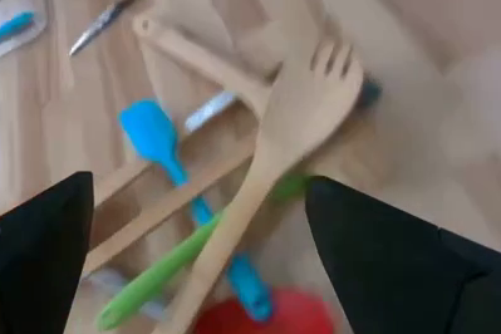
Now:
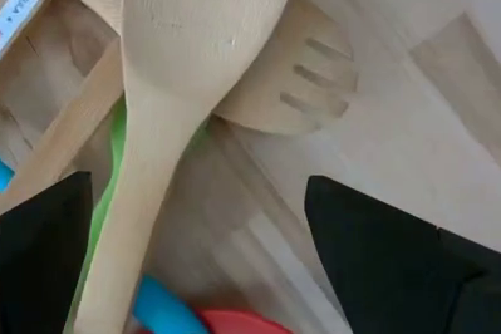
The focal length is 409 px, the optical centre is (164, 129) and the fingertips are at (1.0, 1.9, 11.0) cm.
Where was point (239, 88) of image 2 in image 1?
[318, 159]
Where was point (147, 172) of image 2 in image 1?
[254, 190]
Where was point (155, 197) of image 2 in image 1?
[254, 205]
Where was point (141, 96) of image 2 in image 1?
[263, 146]
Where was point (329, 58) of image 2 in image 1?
[376, 155]
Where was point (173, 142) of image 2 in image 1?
[273, 173]
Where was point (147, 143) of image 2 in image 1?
[259, 172]
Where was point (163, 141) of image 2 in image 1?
[268, 171]
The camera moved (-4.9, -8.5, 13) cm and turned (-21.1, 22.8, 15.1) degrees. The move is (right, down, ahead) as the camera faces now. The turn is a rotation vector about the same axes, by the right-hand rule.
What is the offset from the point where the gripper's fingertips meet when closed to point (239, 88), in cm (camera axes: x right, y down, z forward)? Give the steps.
In image 1: (318, 159)
Lens distortion: small
Corrected for the turn = (318, 159) rotated by (21.1, -22.8, -15.1) degrees = (134, -13)
Parallax in x = 134 - 239 = -105 px
Pixels from centre = 134 - 164 = -30 px
Depth = (focal length * move right - pixels from centre * move ahead) / parallax = (409 * (-4.9) - (-30) * 13) / (-105) = (-2004.1 - (-390)) / (-105) = -1614.1 / (-105) = 15.4 cm
Right of the camera = (x - centre x) * depth / focal length = (239 - 164) * 15.4 / 409 = 2.8 cm
Down from the camera = (y - centre y) * depth / focal length = (88 - 129) * 15.4 / 409 = -1.5 cm
Offset = (right, down, depth) - fingertips = (2.8, -1.5, 15.4) - (1.0, 1.9, 11.0) = (1.8, -3.4, 4.4) cm
Would closing now pinch that exact spot? no
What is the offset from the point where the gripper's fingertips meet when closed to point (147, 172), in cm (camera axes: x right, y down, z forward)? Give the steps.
In image 1: (254, 190)
Lens distortion: small
Corrected for the turn = (254, 190) rotated by (21.1, -22.8, -15.1) degrees = (82, 33)
Parallax in y = 33 - 172 = -139 px
Pixels from centre = 33 - 129 = -96 px
Depth = (focal length * move down - pixels from centre * move ahead) / parallax = (409 * (-8.5) - (-96) * 13) / (-139) = (-3476.5 - (-1248)) / (-139) = -2228.5 / (-139) = 16.0 cm
Right of the camera = (x - centre x) * depth / focal length = (147 - 164) * 16.0 / 409 = -0.7 cm
Down from the camera = (y - centre y) * depth / focal length = (172 - 129) * 16.0 / 409 = 1.7 cm
Offset = (right, down, depth) - fingertips = (-0.7, 1.7, 16.0) - (1.0, 1.9, 11.0) = (-1.7, -0.2, 5.0) cm
Would closing now pinch that exact spot? no
